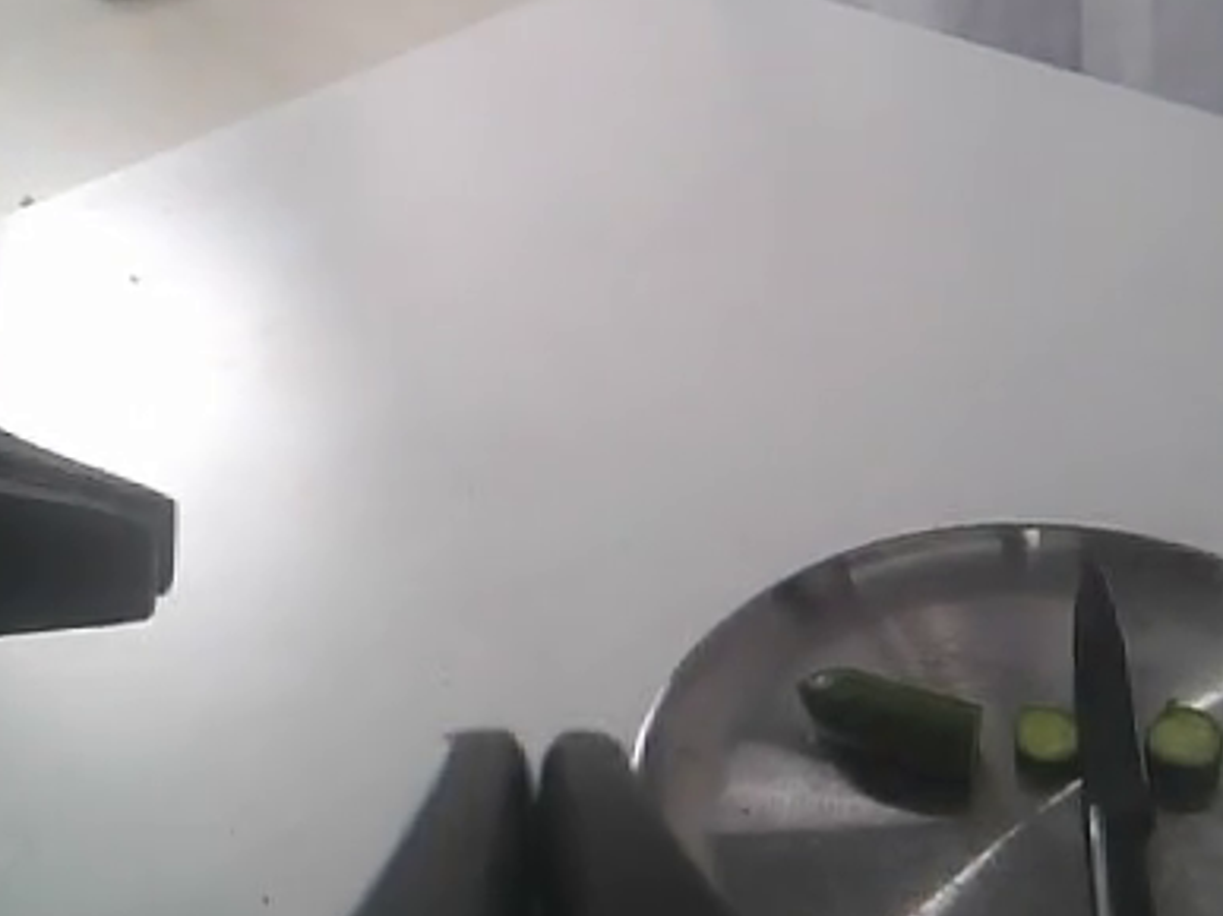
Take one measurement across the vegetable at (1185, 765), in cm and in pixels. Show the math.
Physical span ~ 3.2 cm
Edges: (1185, 705), (1185, 807)
Span in pixels = 807 - 705 = 102 px
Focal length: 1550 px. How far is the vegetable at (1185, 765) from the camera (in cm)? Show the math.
Distance = focal length * physical span / span in pixels = 1550 * 3.2 / 102 = 48.6 cm
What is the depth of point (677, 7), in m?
1.22
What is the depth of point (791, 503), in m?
0.68
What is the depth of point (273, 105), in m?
1.17
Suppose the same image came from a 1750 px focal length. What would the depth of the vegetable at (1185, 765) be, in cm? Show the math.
Distance = focal length * physical span / span in pixels = 1750 * 3.2 / 102 = 54.9 cm
